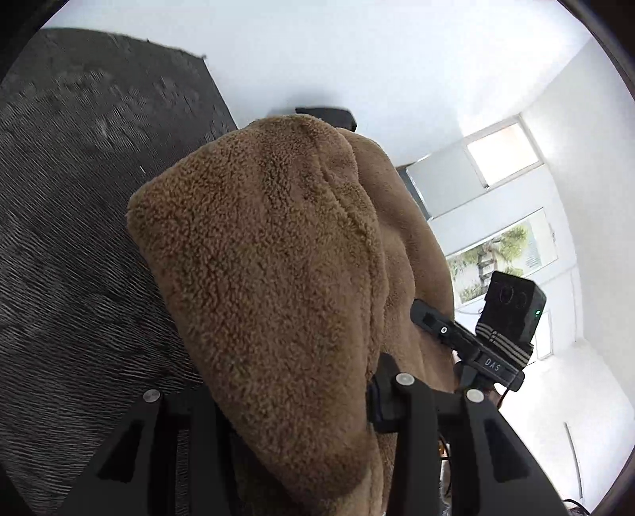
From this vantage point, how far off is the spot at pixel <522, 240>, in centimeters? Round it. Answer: Around 219 cm.
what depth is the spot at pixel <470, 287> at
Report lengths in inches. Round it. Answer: Around 102 in.
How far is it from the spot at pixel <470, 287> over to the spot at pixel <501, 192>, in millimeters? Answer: Around 1299 mm.
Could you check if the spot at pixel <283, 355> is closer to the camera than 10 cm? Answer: Yes.
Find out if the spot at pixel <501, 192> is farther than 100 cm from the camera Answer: Yes.
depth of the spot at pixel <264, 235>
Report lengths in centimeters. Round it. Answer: Around 7 cm.
